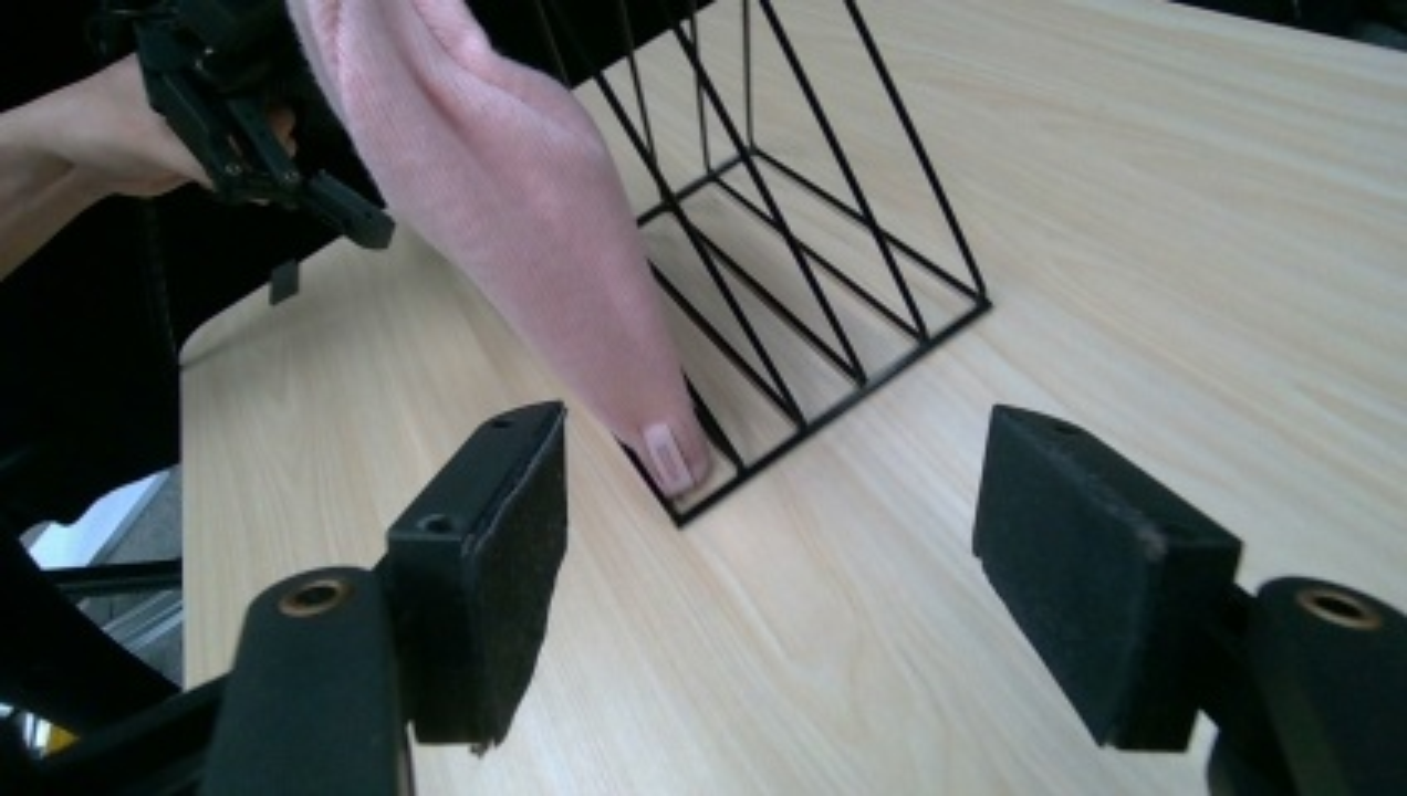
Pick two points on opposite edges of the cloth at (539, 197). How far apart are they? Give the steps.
True size ~ 5.4 cm
Edge pixels: (466, 269), (599, 139)
Apparent size = sqrt((599 - 466)**2 + (269 - 139)**2) = 186 px
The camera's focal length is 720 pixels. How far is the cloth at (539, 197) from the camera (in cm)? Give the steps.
Depth = focal length * true size / apparent size = 720 * 5.4 / 186 = 20.9 cm
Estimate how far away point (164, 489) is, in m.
1.510
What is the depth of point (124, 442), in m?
1.213
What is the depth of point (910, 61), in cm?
42.2
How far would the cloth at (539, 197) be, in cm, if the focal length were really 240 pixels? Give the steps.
Depth = focal length * true size / apparent size = 240 * 5.4 / 186 = 7.0 cm
